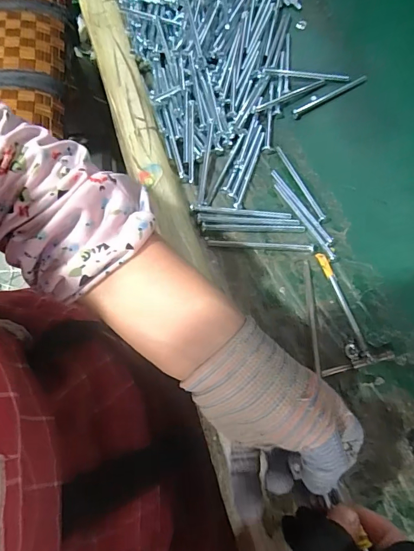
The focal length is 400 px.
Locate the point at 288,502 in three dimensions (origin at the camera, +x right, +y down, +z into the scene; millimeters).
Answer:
(59, 164, 288)

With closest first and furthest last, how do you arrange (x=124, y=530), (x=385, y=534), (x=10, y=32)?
(x=385, y=534) → (x=124, y=530) → (x=10, y=32)

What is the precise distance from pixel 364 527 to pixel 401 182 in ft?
1.047

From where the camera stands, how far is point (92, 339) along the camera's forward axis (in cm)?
34.4

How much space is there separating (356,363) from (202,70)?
0.362 meters

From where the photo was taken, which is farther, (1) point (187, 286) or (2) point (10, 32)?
(2) point (10, 32)

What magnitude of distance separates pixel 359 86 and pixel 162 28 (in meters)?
0.242

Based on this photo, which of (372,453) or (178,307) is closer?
(178,307)

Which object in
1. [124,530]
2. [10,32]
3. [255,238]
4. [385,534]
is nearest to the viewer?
[385,534]

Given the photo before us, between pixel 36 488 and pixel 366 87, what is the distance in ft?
1.612

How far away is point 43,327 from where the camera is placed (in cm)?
33.6

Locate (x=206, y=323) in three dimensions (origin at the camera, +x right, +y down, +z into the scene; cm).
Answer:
(0.0, 2.8, 22.9)

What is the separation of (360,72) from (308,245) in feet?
0.762

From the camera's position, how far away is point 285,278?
375 mm

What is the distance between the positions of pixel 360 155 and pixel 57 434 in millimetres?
384

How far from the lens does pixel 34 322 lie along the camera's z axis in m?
0.337

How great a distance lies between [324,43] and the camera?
0.480 metres

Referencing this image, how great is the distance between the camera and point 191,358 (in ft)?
0.769

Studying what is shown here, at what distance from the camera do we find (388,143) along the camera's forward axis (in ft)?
1.393

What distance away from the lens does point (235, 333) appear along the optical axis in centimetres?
22.4

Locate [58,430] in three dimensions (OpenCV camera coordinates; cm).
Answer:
(-10.4, 10.9, 27.9)

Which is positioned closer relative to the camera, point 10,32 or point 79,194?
point 79,194

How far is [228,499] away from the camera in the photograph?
0.306 metres
